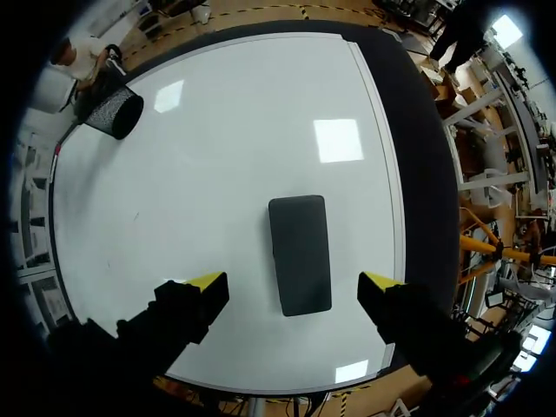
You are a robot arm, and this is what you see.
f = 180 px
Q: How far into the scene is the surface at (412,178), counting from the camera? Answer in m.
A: 0.195 meters
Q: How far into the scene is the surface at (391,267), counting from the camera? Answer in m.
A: 0.192 meters
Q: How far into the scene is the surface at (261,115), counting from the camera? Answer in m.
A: 0.191 meters
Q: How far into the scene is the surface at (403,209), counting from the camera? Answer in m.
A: 0.193 meters
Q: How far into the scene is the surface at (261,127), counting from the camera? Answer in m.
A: 0.191 meters
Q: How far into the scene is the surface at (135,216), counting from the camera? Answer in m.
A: 0.186 meters
